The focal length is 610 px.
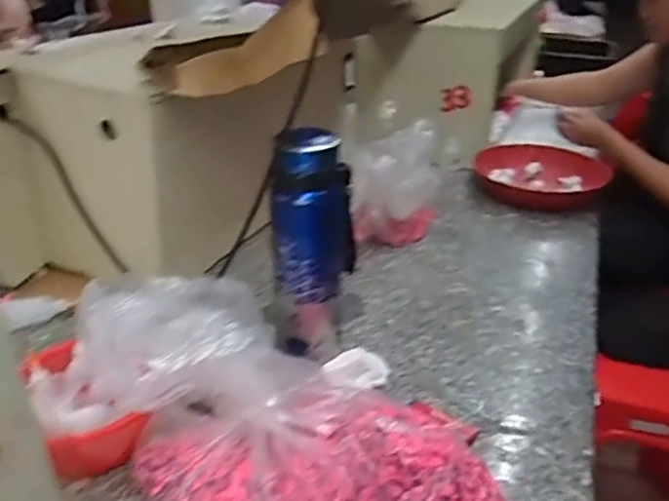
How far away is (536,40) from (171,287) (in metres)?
1.409

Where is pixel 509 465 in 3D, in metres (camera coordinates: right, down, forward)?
(0.171, 0.210, 0.599)

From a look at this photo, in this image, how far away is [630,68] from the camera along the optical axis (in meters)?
1.352

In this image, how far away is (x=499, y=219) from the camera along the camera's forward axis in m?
1.074

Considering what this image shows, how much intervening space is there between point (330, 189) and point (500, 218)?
0.515 m

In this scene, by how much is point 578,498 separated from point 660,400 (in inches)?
28.79

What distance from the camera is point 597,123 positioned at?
4.178 feet

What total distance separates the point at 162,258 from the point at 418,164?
16.57 inches

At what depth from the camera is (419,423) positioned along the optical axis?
576mm

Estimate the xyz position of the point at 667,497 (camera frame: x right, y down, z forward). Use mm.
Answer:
(762, 566, 1406)

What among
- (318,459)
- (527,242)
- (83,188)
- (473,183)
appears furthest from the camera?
(473,183)

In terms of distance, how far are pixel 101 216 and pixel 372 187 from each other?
1.287ft

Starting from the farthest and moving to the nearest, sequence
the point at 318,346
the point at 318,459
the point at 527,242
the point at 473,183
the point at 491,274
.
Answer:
1. the point at 473,183
2. the point at 527,242
3. the point at 491,274
4. the point at 318,346
5. the point at 318,459

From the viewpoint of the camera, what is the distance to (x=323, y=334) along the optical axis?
27.82 inches

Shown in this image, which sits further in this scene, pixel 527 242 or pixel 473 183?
pixel 473 183

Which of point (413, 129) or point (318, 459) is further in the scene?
point (413, 129)

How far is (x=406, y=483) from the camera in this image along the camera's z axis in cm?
53.9

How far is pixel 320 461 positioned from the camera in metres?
0.533

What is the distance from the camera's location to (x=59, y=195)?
0.823 meters

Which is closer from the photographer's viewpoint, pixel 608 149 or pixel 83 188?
pixel 83 188

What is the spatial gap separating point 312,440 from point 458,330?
0.319 metres

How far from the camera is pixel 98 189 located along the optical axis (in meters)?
0.796

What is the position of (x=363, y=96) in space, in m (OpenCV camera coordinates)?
(0.060, -0.323, 1.292)
